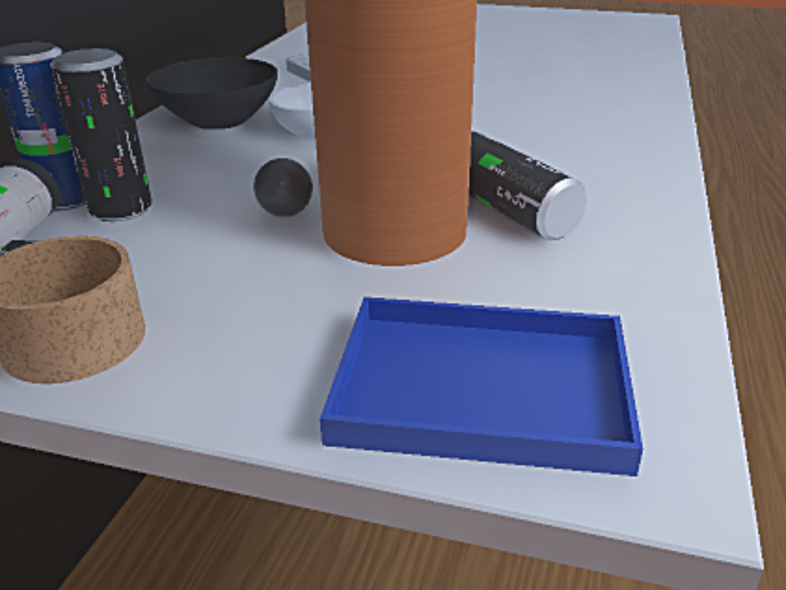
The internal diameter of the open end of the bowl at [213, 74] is 137 millimetres.
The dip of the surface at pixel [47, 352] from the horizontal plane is 90°.
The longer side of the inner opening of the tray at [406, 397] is 159 millimetres.
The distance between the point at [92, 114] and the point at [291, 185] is 162 millimetres.
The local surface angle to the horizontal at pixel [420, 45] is 90°.
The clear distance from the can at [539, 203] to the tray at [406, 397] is 118 millimetres.
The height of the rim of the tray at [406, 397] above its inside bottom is 16 millimetres.
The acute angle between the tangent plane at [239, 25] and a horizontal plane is 90°.
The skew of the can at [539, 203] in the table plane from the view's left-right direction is 58°.
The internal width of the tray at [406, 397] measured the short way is 112 millimetres.
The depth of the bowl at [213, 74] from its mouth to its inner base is 44 millimetres.
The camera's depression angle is 33°.
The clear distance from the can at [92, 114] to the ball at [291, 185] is 94 millimetres.
